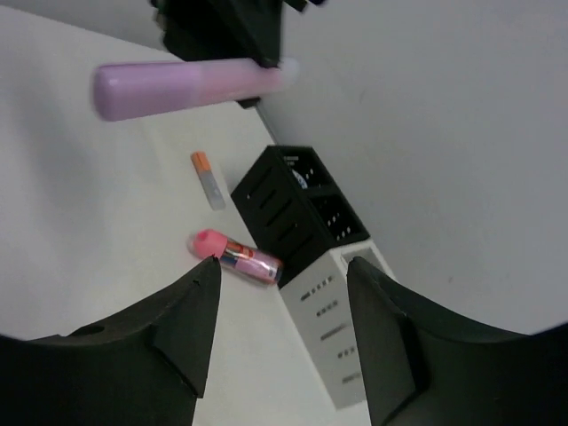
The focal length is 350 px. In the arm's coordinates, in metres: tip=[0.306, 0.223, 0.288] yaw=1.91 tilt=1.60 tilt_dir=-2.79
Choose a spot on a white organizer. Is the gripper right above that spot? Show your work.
White organizer: pixel (316, 299)
Where the gripper would land: (126, 421)
Gap right in the picture: about 0.200 m
Gap up in the picture: about 0.166 m
Picture right, in the arm's axes = (cos(yaw), sin(yaw)) = (cos(1.91), sin(1.91)) = (-0.333, 0.943)
Picture up, in the arm's axes = (-sin(yaw), cos(yaw)) = (-0.943, -0.333)
Move = gap right * picture right + gap up * picture up = 0.200 * (-0.333, 0.943) + 0.166 * (-0.943, -0.333) = (-0.223, 0.133) m
Goal = tip + move = (0.306, 0.223) + (-0.223, 0.133) = (0.083, 0.356) m
Length of the move = sqrt((-0.223)^2 + 0.133^2) = 0.260 m
Lined up (within 0.02 m)? 0.260 >= 0.02, so no
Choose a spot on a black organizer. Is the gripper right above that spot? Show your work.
Black organizer: pixel (295, 210)
Where the gripper would land: (126, 421)
Gap right in the picture: about 0.136 m
Gap up in the picture: about 0.269 m
Picture right, in the arm's axes = (cos(yaw), sin(yaw)) = (cos(1.91), sin(1.91)) = (-0.333, 0.943)
Picture up, in the arm's axes = (-sin(yaw), cos(yaw)) = (-0.943, -0.333)
Move = gap right * picture right + gap up * picture up = 0.136 * (-0.333, 0.943) + 0.269 * (-0.943, -0.333) = (-0.299, 0.039) m
Goal = tip + move = (0.306, 0.223) + (-0.299, 0.039) = (0.007, 0.262) m
Length of the move = sqrt((-0.299)^2 + 0.039^2) = 0.302 m
Lined up (within 0.02 m)? 0.302 >= 0.02, so no
